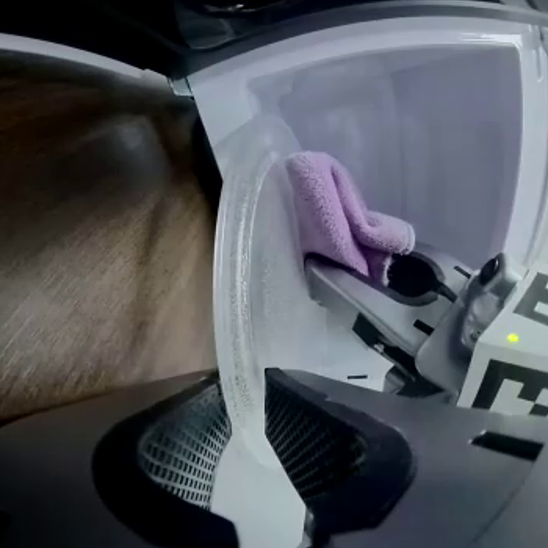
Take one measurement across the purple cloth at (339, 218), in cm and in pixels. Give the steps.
Real size ≈ 5.2 cm
Edges: (309, 252), (360, 195)
Size in pixels = sqrt((360 - 309)^2 + (252 - 195)^2) = 76 px
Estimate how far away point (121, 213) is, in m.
0.096
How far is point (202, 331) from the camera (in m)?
0.149
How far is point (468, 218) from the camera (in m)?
0.222
